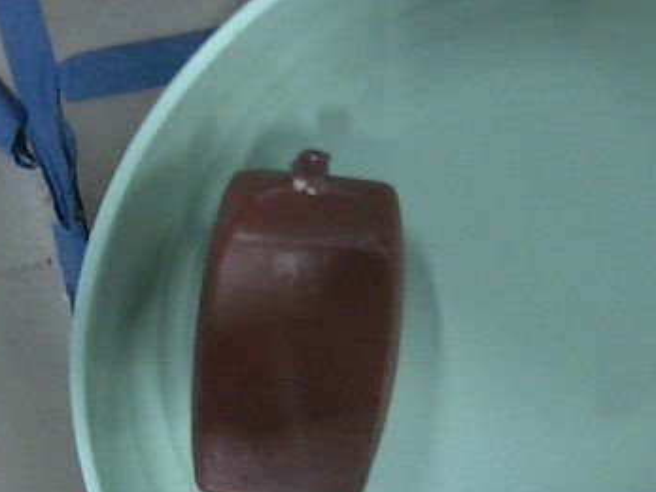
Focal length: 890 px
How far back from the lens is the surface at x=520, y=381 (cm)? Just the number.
20.6
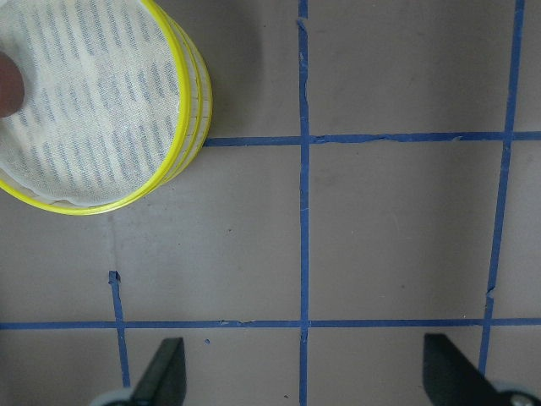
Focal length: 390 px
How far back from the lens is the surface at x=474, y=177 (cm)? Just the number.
46.6
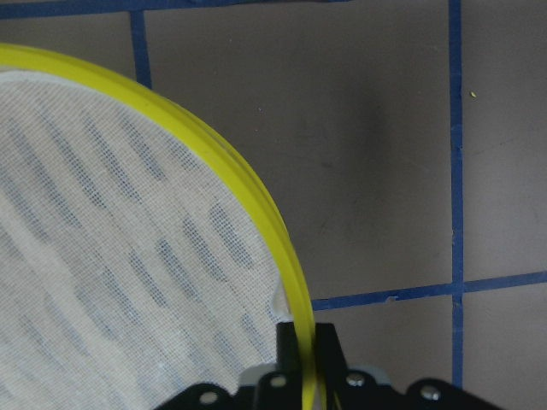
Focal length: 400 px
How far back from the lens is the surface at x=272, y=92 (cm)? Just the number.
29.2
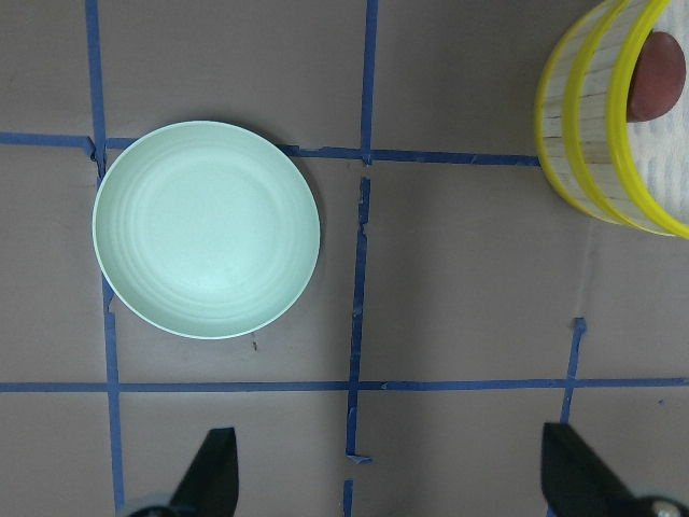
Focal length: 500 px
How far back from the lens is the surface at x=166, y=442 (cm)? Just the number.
53.2
